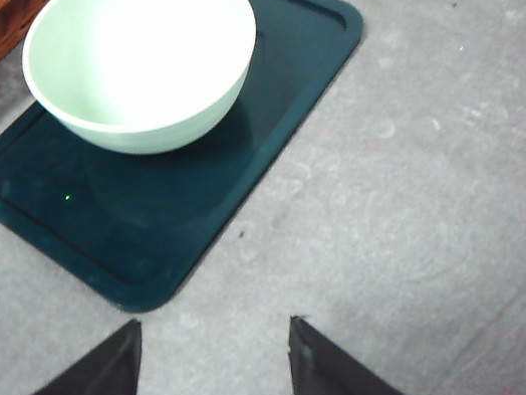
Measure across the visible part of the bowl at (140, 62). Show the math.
True size ≈ 12.7 cm
Opposite edges: (22, 69), (248, 69)
Apparent size = 248 - 22 = 226 px
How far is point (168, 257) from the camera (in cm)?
26.2
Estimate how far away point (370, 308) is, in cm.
24.5
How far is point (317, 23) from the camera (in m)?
0.33
